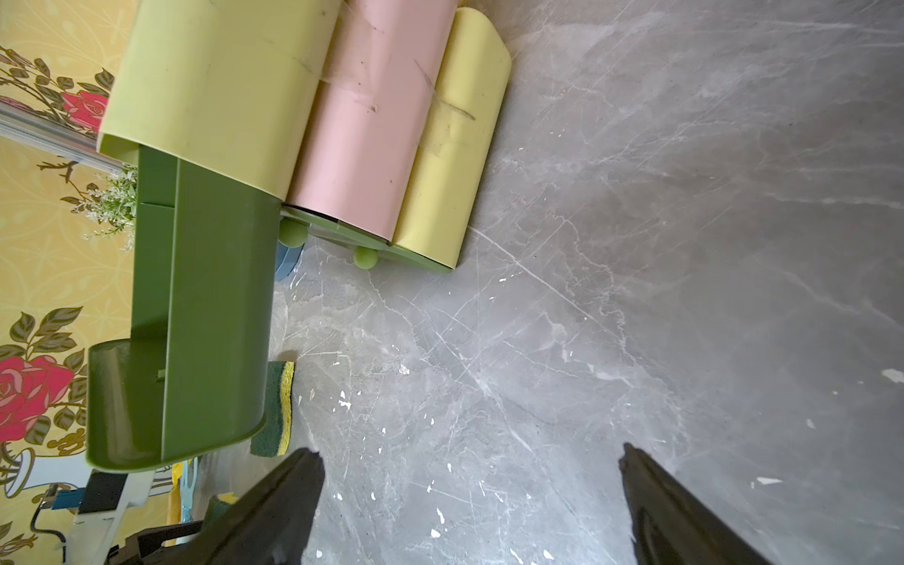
fingertip approach distance the sponge near 271,440 = 21.5 centimeters
fingertip-to-sponge near 271,440 lateral offset = 24.7 centimeters left
